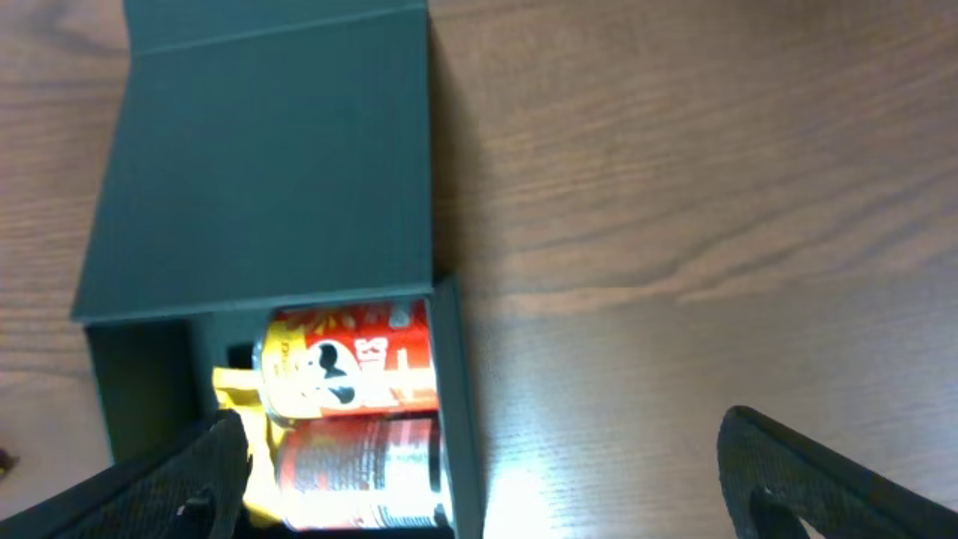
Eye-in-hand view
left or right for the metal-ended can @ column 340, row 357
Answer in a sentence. Pretty sure it's left.
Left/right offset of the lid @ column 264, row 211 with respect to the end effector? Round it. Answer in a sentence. It comes to 12 cm left.
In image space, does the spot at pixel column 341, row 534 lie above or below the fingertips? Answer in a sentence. The spot at pixel column 341, row 534 appears below the fingertips in the image.
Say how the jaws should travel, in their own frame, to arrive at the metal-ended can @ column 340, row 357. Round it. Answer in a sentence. Move 7 cm left, 8 cm down and 14 cm forward.
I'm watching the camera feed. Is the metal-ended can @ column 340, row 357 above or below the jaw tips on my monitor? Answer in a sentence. In the camera image, the metal-ended can @ column 340, row 357 is above the jaw tips.
